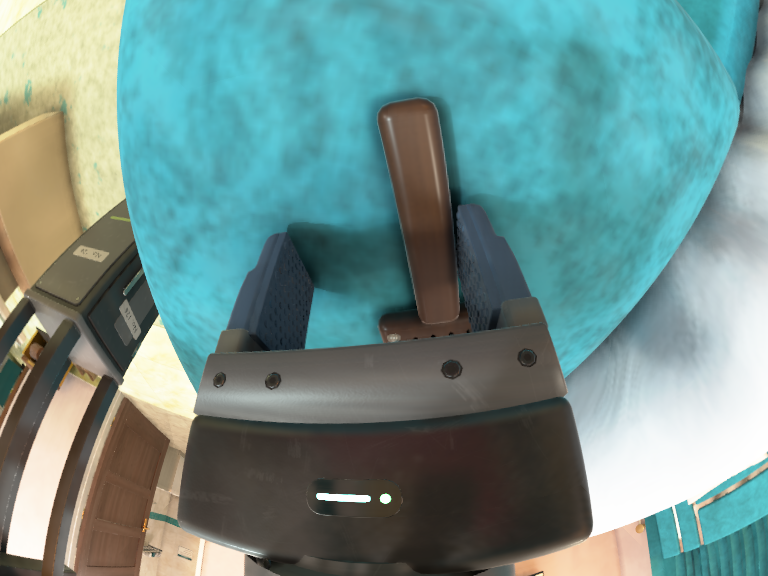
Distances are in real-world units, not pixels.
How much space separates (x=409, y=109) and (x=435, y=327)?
10.8 cm

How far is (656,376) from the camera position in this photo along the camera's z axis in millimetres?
178

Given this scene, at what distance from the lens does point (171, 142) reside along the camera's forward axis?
9.9cm

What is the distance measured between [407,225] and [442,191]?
2.0 cm

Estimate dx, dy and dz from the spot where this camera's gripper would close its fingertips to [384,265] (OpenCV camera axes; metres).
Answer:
(0.003, 0.006, 0.013)

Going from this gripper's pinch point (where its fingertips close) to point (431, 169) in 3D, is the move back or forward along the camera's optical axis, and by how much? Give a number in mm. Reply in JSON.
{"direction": "back", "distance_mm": 32}

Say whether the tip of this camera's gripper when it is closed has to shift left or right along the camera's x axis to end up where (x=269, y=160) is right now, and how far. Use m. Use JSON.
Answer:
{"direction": "left", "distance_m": 0.045}

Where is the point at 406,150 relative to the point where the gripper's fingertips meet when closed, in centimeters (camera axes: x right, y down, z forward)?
(1.1, -3.1, -3.6)

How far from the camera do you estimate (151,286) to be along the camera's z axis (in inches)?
6.56

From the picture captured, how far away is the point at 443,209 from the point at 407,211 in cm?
1.4

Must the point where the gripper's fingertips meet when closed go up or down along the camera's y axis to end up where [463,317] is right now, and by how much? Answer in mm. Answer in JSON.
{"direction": "down", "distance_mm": 33}

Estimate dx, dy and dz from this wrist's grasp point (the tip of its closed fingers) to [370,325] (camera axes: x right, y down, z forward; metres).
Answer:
(-0.005, 0.039, 0.041)

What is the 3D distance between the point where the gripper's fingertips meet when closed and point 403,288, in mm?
31

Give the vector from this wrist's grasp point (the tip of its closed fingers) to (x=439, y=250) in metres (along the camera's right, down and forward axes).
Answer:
(0.026, 0.001, -0.010)

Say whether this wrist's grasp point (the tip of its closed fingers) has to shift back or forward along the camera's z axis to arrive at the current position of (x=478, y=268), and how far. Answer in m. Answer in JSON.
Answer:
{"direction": "back", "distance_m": 0.040}

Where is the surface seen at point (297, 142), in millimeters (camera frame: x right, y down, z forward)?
(-35, -58, 104)

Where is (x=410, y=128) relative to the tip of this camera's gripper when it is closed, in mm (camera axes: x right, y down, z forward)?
(12, -37, -42)

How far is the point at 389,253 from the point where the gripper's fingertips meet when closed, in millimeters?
10

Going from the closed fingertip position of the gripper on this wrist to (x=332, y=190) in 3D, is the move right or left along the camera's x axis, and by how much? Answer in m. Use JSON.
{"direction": "left", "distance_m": 0.019}

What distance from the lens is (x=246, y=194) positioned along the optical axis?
0.117 meters
